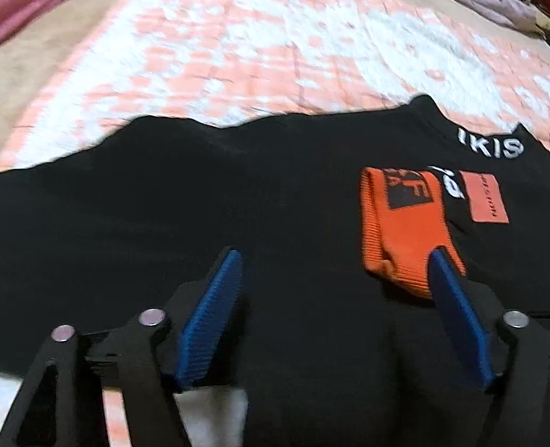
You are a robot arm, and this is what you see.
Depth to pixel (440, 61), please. Its depth is about 33.8 centimeters.
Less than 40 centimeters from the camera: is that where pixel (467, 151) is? Yes
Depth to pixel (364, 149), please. Somewhere near 21.5 centimeters.
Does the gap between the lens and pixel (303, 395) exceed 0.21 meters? No
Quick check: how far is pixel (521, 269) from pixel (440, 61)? Looks like 28.7 centimeters.
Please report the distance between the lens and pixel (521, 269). Roughly 18.8 centimeters.
